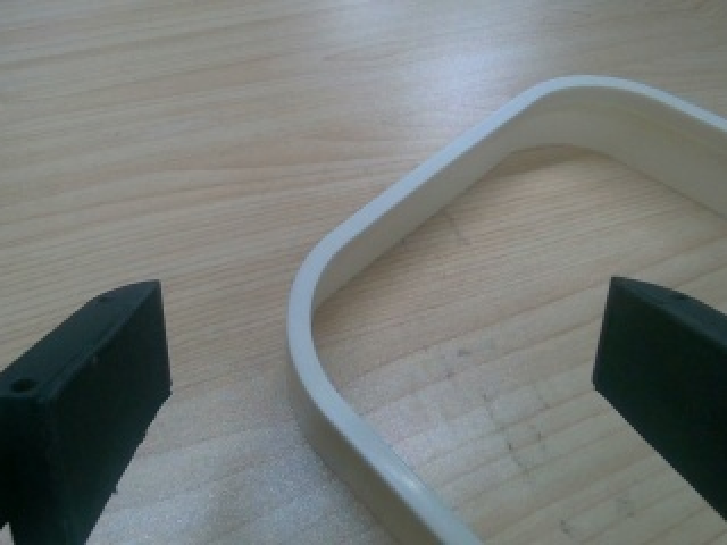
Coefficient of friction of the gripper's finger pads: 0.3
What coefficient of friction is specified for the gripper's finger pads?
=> 0.3
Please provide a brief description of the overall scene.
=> A smooth cream band with rounded corners stands on a pale wood-grain surface and extends beyond the edge of the view. Two dark gripper fingers are visible, one on each side of the image. Light reflects softly from the surface, and some small dark marks can be seen on the area within the band.
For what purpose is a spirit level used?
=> A spirit level is used to check whether a surface is exactly horizontal or vertical.
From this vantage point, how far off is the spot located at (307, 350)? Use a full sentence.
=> Measured from the camera, the spot located at (307, 350) is 118 millimetres away.
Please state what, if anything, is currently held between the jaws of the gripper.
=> Nothing; the jaws are open.
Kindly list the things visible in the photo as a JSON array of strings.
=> ["cream curved band", "wood-grain surface", "left dark gripper finger", "right dark gripper finger"]
